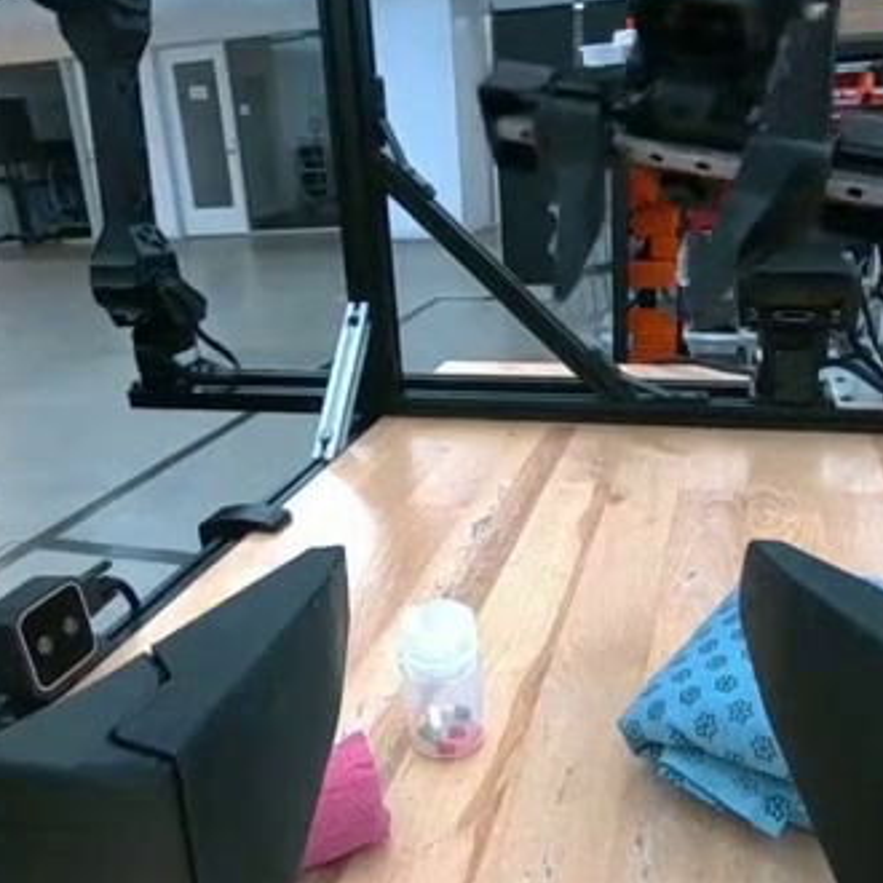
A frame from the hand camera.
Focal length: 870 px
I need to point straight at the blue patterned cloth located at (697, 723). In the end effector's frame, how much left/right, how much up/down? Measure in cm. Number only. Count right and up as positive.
7.8, -16.0
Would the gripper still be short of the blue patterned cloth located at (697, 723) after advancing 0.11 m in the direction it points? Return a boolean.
true
